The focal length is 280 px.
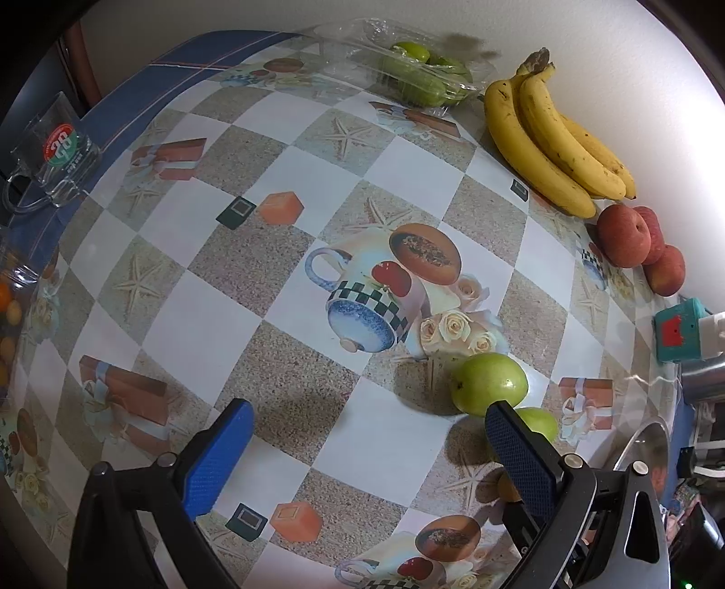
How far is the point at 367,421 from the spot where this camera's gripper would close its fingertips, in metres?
0.034

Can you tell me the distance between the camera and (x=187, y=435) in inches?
5.20

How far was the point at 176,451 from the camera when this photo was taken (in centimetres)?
12.8

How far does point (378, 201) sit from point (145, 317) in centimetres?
18.1

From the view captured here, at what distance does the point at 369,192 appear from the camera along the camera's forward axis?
18.6 cm

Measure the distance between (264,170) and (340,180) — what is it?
0.059 m

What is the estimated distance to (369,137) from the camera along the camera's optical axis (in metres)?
0.198

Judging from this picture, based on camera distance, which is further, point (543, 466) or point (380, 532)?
point (380, 532)

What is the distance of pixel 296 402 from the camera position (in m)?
0.150

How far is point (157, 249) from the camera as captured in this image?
0.501 feet

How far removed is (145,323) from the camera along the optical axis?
14.1cm

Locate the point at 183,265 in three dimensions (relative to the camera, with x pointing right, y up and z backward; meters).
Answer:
(-0.123, 0.036, -0.154)

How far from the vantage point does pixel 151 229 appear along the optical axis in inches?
6.09

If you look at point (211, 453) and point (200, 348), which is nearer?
point (211, 453)

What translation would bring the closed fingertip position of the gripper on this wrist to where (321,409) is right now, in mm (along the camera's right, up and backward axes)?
(-26, -17, -20)

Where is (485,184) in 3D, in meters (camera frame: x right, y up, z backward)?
(0.103, 0.117, -0.207)

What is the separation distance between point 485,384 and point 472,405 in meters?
0.013

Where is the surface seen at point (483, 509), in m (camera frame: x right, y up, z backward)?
(0.082, -0.134, -0.151)

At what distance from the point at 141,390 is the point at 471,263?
242 mm

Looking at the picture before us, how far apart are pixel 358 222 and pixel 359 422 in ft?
0.420

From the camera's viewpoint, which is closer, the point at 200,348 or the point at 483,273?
the point at 200,348

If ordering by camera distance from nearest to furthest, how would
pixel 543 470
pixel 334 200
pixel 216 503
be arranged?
pixel 543 470, pixel 216 503, pixel 334 200

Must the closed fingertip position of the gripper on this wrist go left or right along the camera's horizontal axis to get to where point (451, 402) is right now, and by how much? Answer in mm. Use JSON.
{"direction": "right", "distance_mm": 53}

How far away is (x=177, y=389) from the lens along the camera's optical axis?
0.137 metres

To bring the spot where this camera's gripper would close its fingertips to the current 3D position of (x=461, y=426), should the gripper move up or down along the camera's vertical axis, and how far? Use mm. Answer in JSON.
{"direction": "down", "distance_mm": 33}

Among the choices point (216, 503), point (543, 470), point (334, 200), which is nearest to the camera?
point (543, 470)

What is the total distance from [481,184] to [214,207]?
8.45 inches
